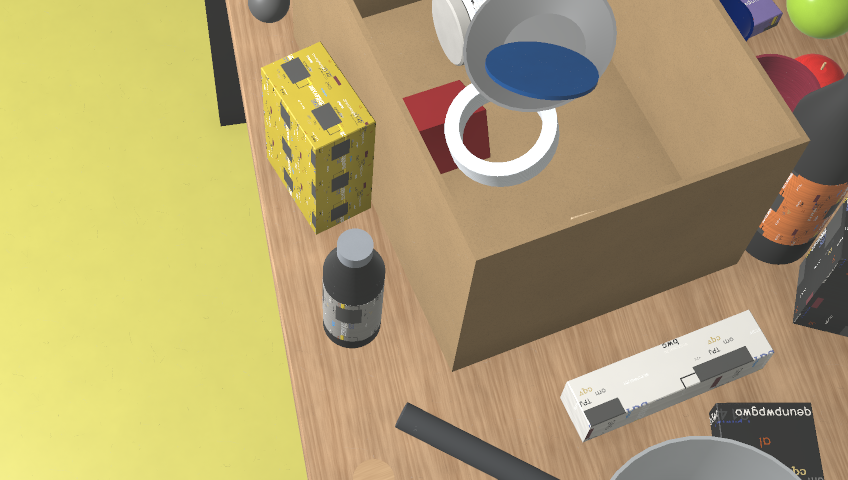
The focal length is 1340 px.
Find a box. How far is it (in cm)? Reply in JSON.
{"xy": [318, 136], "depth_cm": 113.9}
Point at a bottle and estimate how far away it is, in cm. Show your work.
Position in the image: (353, 290)
Edge pixels: (323, 288), (383, 288)
Size in the image = 383 - 323 = 60 px
True size ≈ 5.1 cm
Depth = focal length * true size / size in the image = 1340 * 5.1 / 60 = 113.9 cm
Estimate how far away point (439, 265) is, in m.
1.12
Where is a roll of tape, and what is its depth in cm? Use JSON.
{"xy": [492, 170], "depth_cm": 119.2}
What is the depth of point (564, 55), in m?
1.19
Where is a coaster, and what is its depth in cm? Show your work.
Position in the image: (541, 70)
Edge pixels: (485, 61), (597, 80)
Size in the image = sqrt((597 - 485)^2 + (80 - 61)^2) = 114 px
True size ≈ 9.8 cm
Depth = focal length * true size / size in the image = 1340 * 9.8 / 114 = 115.2 cm
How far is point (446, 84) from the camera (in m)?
1.29
